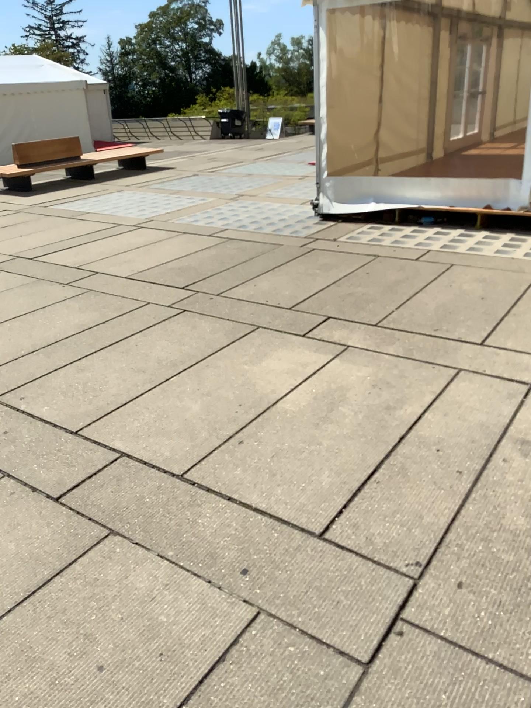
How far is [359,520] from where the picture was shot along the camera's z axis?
2.36 metres

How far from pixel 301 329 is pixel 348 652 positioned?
266 centimetres

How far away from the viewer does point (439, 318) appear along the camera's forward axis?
4367 millimetres

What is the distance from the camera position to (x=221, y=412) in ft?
10.6

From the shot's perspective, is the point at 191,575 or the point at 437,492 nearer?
the point at 191,575

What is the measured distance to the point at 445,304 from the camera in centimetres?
462

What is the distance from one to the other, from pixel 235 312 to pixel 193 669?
312 cm

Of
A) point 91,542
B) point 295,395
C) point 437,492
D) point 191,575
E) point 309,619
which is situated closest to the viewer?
point 309,619

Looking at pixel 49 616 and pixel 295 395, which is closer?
pixel 49 616

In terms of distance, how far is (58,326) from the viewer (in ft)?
14.7

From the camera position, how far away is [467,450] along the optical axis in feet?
9.12

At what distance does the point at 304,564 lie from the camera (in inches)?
85.3

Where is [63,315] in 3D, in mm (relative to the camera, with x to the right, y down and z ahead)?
(-1612, -248, 4707)

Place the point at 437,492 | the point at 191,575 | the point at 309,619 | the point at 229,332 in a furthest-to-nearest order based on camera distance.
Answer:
the point at 229,332, the point at 437,492, the point at 191,575, the point at 309,619

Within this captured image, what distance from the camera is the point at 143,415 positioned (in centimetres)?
325

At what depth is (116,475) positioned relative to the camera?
9.00ft

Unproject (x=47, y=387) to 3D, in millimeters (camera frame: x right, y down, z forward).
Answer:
(-1331, 251, 3590)

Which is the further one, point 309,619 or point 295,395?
point 295,395

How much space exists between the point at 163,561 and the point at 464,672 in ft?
3.60

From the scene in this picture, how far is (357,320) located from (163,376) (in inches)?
60.9

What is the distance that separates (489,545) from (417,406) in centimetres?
105

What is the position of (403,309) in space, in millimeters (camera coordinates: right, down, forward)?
(1084, -284, 4559)

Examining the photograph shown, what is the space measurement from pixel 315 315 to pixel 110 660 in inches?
121
